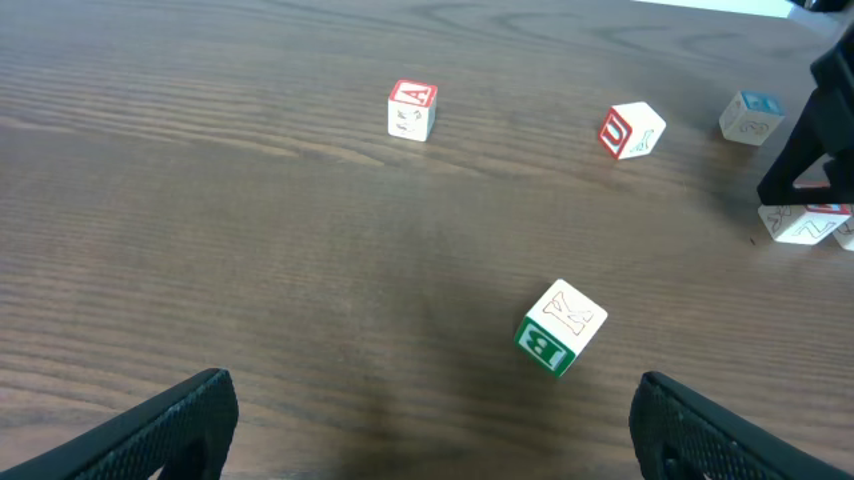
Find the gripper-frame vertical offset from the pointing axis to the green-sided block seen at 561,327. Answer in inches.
2.1 inches down.
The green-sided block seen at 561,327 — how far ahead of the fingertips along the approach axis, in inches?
3.7 inches.
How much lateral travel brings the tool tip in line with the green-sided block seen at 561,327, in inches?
2.5 inches right.
